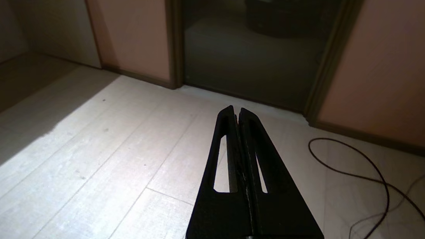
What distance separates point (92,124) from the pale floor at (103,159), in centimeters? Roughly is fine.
about 22 centimeters

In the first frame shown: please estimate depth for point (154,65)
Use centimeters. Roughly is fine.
about 132 centimeters

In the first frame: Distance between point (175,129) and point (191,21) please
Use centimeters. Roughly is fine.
about 50 centimeters

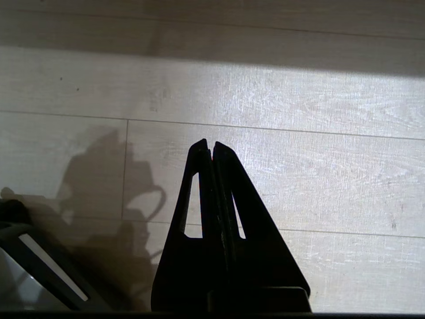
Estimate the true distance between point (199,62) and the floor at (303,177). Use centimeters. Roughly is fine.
about 30 centimeters

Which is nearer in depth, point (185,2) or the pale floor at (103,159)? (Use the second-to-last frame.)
the pale floor at (103,159)

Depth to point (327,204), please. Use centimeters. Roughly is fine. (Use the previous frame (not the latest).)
about 87 centimeters

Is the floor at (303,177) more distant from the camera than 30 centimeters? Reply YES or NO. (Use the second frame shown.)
YES

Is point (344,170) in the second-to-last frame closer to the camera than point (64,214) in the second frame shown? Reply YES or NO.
NO

